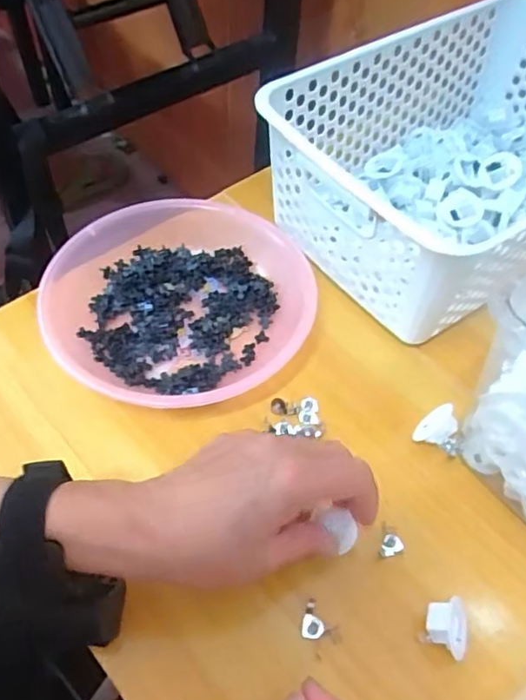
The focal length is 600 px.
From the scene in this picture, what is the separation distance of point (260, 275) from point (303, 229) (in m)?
0.051

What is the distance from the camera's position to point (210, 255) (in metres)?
0.490

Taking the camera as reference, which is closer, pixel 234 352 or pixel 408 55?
pixel 234 352

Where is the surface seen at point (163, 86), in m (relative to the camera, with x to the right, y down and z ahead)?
(-0.099, -0.262, 0.625)

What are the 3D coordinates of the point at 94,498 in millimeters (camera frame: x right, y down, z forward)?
(-81, 72, 284)

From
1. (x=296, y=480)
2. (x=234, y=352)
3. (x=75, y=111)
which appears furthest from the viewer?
(x=75, y=111)

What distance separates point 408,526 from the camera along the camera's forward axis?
1.215ft

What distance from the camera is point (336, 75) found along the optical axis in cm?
48.0

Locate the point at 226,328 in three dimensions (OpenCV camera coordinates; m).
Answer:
(-0.027, -0.015, 0.453)

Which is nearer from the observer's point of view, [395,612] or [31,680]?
[395,612]

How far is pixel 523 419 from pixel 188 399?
0.198 m

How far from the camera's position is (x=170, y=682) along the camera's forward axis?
310 millimetres

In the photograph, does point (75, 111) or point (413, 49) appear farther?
point (75, 111)

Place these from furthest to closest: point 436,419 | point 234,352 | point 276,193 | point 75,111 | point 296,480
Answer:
point 75,111 → point 276,193 → point 234,352 → point 436,419 → point 296,480

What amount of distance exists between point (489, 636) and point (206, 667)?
0.164m

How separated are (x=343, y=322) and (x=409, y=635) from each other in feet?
0.754

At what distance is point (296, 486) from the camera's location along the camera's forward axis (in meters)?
0.290

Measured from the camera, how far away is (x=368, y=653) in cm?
32.3

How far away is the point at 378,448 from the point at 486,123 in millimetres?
360

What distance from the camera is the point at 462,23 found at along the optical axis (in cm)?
53.9

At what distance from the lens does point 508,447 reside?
34.6 centimetres

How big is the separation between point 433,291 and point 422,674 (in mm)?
233

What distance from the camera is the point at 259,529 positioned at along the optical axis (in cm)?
28.8
